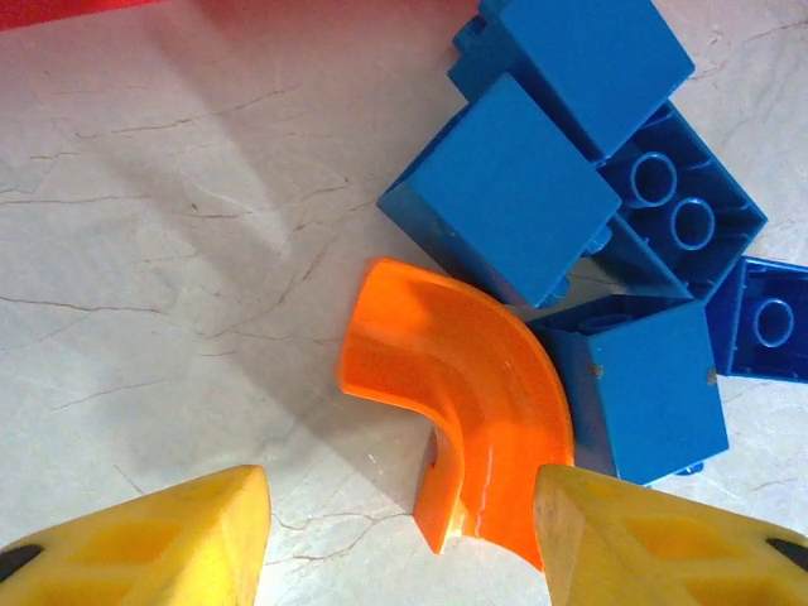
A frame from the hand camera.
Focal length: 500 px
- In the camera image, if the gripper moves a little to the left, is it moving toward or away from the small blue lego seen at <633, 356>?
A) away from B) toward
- A)
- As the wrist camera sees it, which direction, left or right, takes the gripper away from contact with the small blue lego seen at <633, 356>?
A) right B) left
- B)
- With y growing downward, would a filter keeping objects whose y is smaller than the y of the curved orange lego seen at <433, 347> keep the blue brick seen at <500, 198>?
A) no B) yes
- B)
